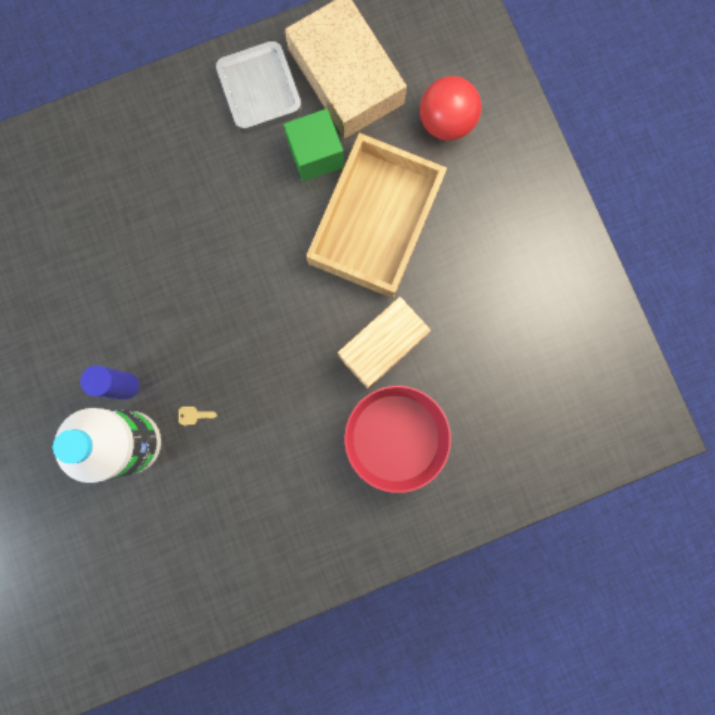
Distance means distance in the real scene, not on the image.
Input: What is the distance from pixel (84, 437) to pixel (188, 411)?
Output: 168 mm
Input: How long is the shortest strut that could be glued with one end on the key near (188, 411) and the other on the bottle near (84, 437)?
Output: 25 mm
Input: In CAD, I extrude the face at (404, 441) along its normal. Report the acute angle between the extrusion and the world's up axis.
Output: 0°
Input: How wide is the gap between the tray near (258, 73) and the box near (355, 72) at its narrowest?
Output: 9 mm
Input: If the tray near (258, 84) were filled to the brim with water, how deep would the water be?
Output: 10 mm
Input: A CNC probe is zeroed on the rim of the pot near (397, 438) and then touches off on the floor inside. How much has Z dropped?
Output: 40 mm
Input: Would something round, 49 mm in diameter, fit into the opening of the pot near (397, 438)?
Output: yes
